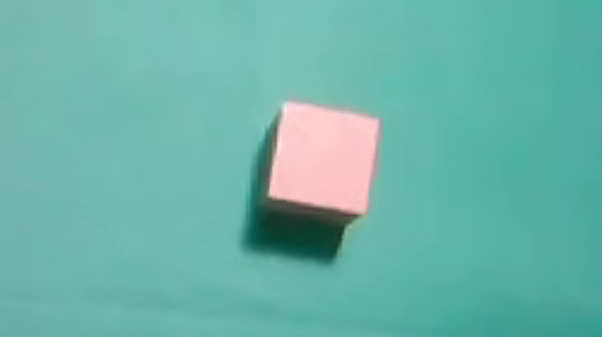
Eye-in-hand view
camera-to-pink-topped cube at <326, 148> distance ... 35 centimeters
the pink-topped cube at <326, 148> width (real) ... 3 centimeters
